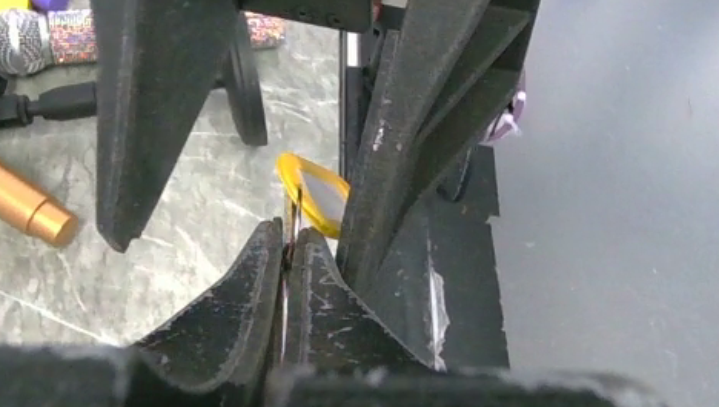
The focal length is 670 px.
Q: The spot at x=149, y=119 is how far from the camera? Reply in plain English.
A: It's roughly 143 mm from the lens.
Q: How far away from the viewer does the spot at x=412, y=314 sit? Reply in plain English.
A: I'd estimate 476 mm.
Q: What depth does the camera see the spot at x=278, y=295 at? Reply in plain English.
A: The spot at x=278, y=295 sits about 106 mm away.
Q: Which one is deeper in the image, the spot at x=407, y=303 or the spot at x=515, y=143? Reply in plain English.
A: The spot at x=515, y=143 is farther.
